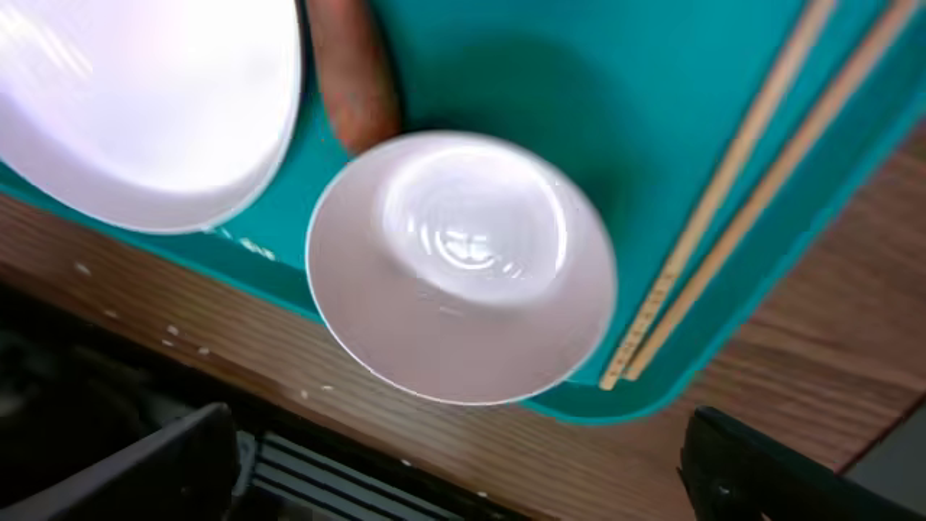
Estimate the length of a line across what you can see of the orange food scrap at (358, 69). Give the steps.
Real size ≈ 2.7 cm
Edge pixels: (320, 80), (389, 61)
Size in the image = √((389 - 320)² + (80 - 61)²) = 72 px
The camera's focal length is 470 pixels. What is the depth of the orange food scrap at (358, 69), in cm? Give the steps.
Distance from the camera = focal length · real size / size in the image = 470 · 2.7 / 72 = 17.6 cm
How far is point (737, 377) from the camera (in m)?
0.235
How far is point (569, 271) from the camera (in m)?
0.198
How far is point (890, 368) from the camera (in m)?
0.218
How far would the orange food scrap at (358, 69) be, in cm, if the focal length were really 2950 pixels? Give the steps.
Distance from the camera = focal length · real size / size in the image = 2950 · 2.7 / 72 = 110.6 cm
